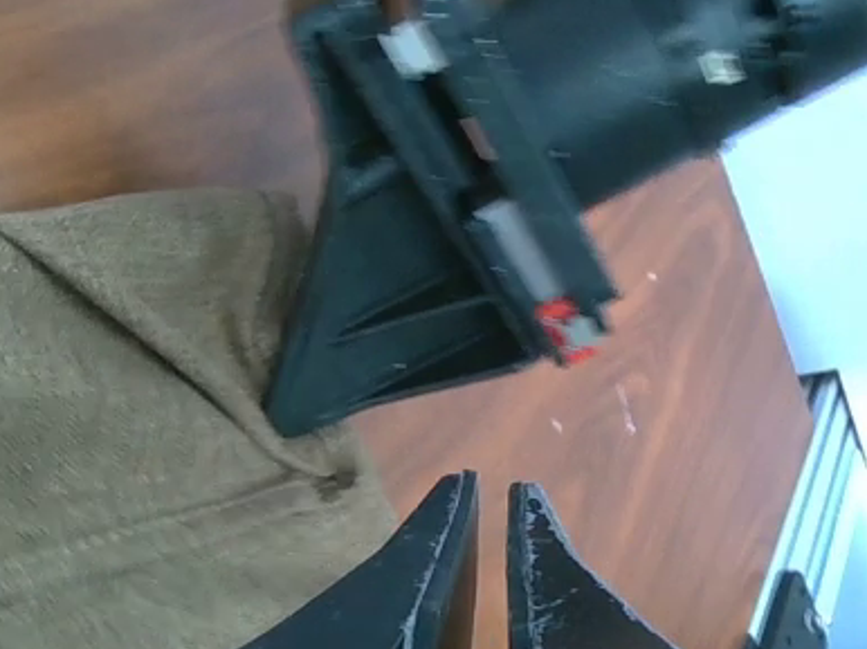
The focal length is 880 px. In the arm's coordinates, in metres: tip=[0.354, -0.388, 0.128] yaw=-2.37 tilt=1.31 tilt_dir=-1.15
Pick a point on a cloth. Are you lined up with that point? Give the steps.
Cloth: pixel (55, 474)
Where the gripper would land if lowered vertically: (128, 534)
Offset right in the picture ≈ -0.020 m
Offset up in the picture ≈ 0.012 m
Picture right, in the arm's axes = (cos(yaw), sin(yaw)) = (cos(-2.37), sin(-2.37)) = (-0.717, -0.697)
Picture up, in the arm's axes = (-sin(yaw), cos(yaw)) = (0.697, -0.717)
Move = offset right × picture right + offset up × picture up = -0.020 × (-0.717, -0.697) + 0.012 × (0.697, -0.717) = (0.023, 0.005) m
New position = tip + move = (0.354, -0.388) + (0.023, 0.005) = (0.377, -0.383) m
Distance to move = √(0.023² + 0.005²) = 0.024 m
Lined up (within 0.02 m)? 0.024 ≥ 0.02, so no
